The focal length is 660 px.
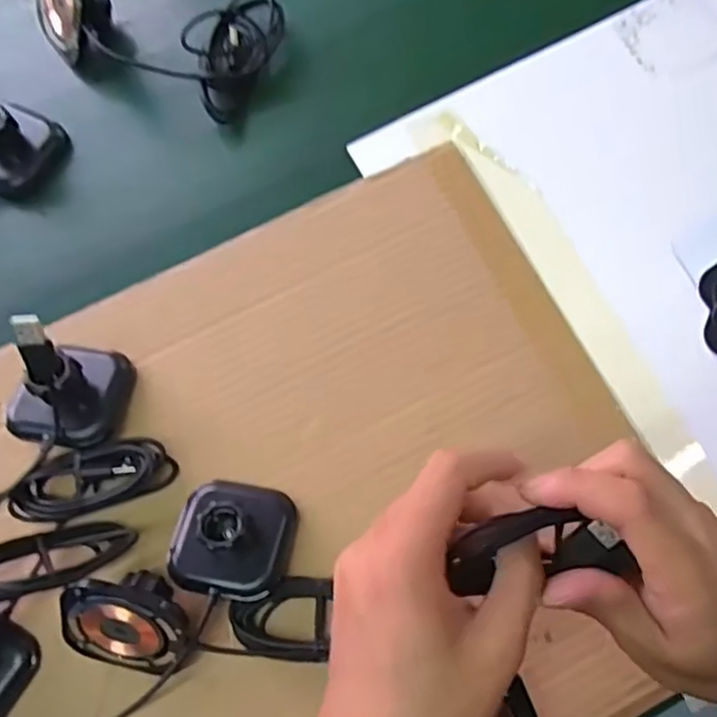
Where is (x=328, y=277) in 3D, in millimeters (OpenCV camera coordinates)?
(-16, -48, 415)

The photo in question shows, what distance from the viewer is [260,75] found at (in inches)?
18.42

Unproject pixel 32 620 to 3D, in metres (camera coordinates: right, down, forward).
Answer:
(-0.171, 0.139, 0.356)

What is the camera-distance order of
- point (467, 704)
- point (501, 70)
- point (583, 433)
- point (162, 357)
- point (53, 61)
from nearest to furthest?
1. point (467, 704)
2. point (583, 433)
3. point (162, 357)
4. point (501, 70)
5. point (53, 61)

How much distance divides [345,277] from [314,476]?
0.403 ft

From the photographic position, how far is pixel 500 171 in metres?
0.41

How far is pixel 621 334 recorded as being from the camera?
376mm

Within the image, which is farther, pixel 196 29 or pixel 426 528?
pixel 196 29

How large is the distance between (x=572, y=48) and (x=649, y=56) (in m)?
0.05

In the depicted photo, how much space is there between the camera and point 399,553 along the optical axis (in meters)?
0.22

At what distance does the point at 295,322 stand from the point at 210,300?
5.3 cm

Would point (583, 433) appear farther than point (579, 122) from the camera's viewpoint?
No

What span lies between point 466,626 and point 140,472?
206 mm

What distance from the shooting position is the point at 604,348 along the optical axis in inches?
14.72

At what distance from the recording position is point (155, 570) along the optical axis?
1.138 ft

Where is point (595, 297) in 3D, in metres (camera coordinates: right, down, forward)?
(0.141, -0.036, 0.385)

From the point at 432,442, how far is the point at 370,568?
14.8cm

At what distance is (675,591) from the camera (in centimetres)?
21.7

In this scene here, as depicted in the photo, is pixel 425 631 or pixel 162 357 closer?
pixel 425 631

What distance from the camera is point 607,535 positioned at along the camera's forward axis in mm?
236

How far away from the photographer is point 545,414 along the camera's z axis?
0.36 m

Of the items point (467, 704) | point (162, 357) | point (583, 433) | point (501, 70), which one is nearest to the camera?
point (467, 704)

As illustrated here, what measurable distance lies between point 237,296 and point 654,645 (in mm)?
299
